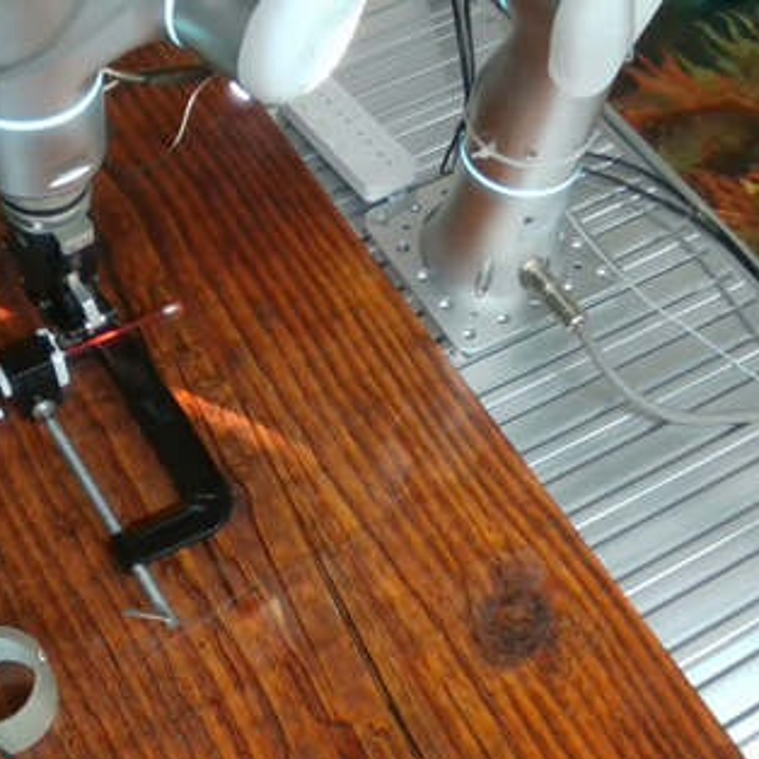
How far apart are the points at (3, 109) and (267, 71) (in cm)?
16.6
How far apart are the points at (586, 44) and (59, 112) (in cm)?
47.9
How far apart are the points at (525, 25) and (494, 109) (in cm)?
10.1
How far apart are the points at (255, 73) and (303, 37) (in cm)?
3.5
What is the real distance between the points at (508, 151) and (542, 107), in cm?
6.3
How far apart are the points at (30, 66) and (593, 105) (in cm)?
58.3
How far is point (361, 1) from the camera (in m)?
0.676
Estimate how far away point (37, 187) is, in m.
0.755
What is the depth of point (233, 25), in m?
0.651
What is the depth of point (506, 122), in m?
1.043
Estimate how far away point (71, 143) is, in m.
0.732
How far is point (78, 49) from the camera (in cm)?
67.2
